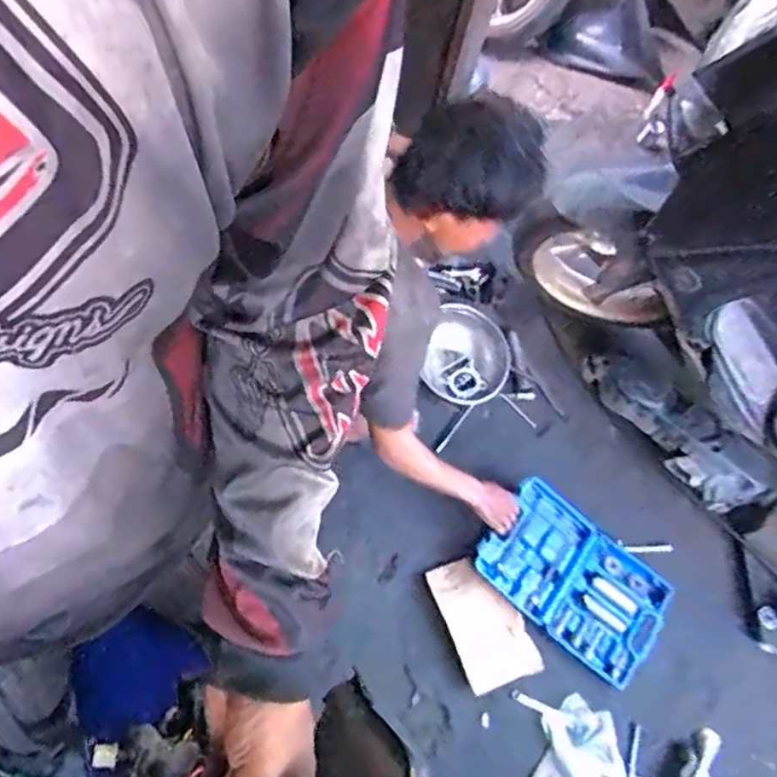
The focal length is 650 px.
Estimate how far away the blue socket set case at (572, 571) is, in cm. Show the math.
Edges: (487, 533), (645, 659)
Physical span ≈ 41.4 cm
Span in the image = √((645 − 487)² + (659 − 533)²) = 202 px
Distance from the camera = focal length × physical span ÷ span in the image = 650 × 41.4 ÷ 202 = 133.2 cm
